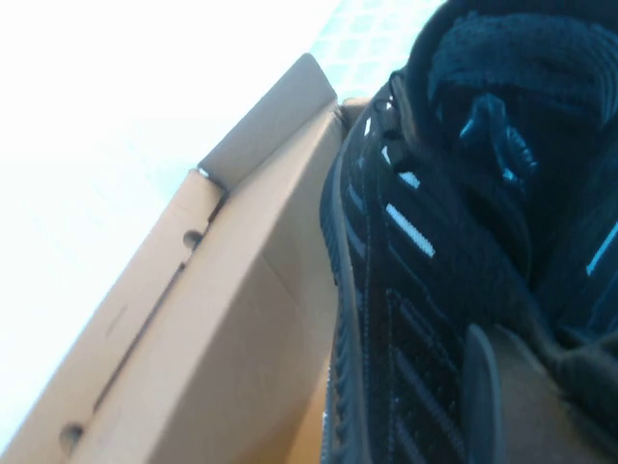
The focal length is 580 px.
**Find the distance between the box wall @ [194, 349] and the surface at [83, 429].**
~16.2 centimeters

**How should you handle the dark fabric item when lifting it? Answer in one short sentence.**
Grip the soft fabric firmly but gently, and lift it clear of the cardboard edges.

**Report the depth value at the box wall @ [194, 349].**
~32.1 centimeters

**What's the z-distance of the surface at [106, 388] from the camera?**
~43.8 centimeters

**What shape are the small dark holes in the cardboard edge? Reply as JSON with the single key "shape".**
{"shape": "round"}

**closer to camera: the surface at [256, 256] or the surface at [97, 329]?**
the surface at [256, 256]

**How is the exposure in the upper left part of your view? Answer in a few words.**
Overexposed, nearly pure white.

